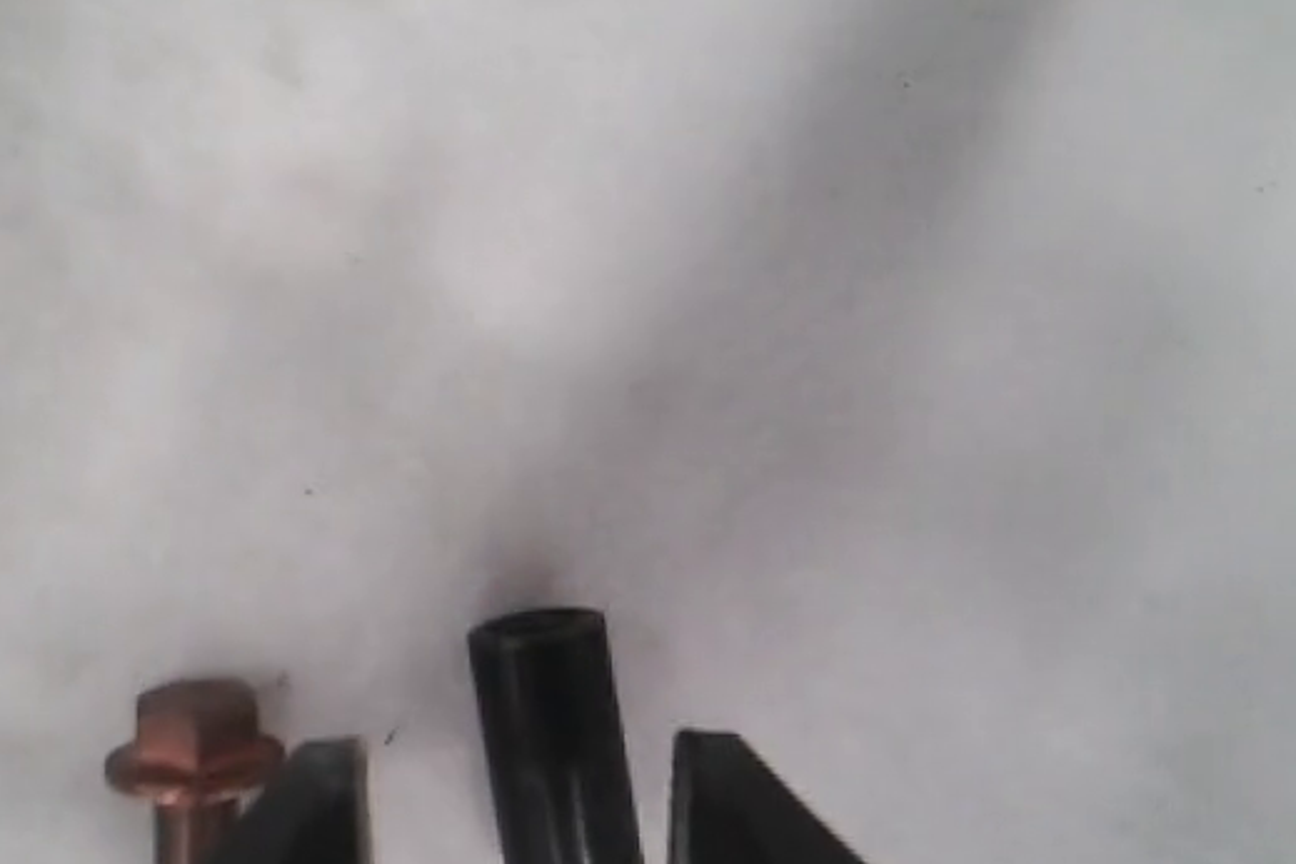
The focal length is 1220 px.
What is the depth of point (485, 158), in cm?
14.8
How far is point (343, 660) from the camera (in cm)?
14.9
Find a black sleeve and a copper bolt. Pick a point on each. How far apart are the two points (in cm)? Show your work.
Black sleeve: at (555, 767), depth ≈ 14.0 cm
Copper bolt: at (198, 762), depth ≈ 13.3 cm
Gap in the image plane ≈ 3.9 cm
Depth gap = 14.0 - 13.3 = 0.7 cm
Distance = sqrt(gap in the image plane^2 + depth gap^2) = sqrt(3.9^2 + 0.7^2) = 4.0 cm
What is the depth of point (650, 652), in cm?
15.8
